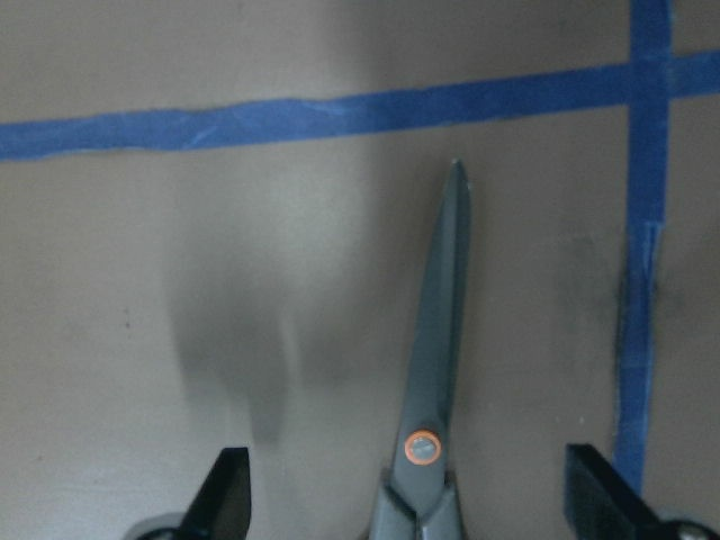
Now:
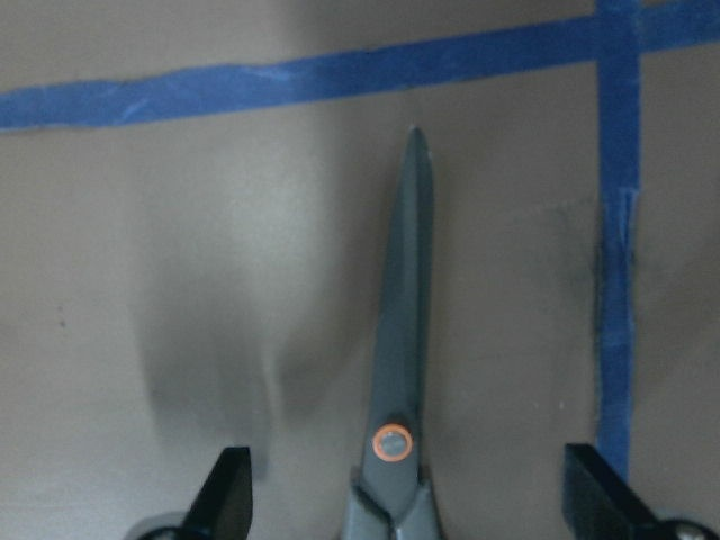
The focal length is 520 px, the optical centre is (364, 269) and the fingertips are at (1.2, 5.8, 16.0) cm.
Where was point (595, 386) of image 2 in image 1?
[614, 404]
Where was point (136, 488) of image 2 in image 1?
[184, 477]
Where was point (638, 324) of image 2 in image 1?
[657, 349]
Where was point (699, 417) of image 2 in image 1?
[713, 437]
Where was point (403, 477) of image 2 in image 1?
[430, 479]
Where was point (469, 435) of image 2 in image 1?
[493, 443]
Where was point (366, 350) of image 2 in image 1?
[401, 361]
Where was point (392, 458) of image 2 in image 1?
[421, 461]
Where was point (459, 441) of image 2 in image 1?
[483, 448]
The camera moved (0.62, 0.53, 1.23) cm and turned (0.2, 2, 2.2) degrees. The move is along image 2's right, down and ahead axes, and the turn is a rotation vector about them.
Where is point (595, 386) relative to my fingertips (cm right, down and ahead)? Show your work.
Same point in image 1: (614, 404)
Lens distortion: small
Without the rotation = (614, 404) rotated by (-0.2, -2, -2.2) degrees = (597, 395)
Disparity in y = 395 - 386 = 9 px, too small to triangulate
Depth: about 14.6 cm
Right of the camera = (x - centre x) * depth / focal length = (595 - 364) * 14.6 / 520 = 6.5 cm
Down from the camera = (y - centre y) * depth / focal length = (386 - 269) * 14.6 / 520 = 3.3 cm
Offset = (right, down, depth) - fingertips = (6.5, 3.3, 14.6) - (1.2, 5.8, 16.0) = (5.3, -2.5, -1.4) cm
Is that point where the fingertips would close? no
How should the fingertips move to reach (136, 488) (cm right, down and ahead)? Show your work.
Same point in image 1: (184, 477)
Lens distortion: small
Without the rotation = (184, 477) rotated by (-0.2, -2, -2.2) degrees = (171, 489)
Disparity in x = 171 - 136 = 35 px
Pixels from centre = 171 - 364 = -193 px
Depth = (focal length * move right - pixels from centre * move ahead) / disparity = (520 * 0.62 - (-193) * 1.23) / 35 = (322.4 - (-237.39)) / 35 = 559.79 / 35 = 16.0 cm
Right of the camera = (x - centre x) * depth / focal length = (136 - 364) * 16.0 / 520 = -7.0 cm
Down from the camera = (y - centre y) * depth / focal length = (488 - 269) * 16.0 / 520 = 6.7 cm
Offset = (right, down, depth) - fingertips = (-7.0, 6.7, 16.0) - (1.2, 5.8, 16.0) = (-8.2, 0.9, 0.0) cm
Is that point where the fingertips would close? no
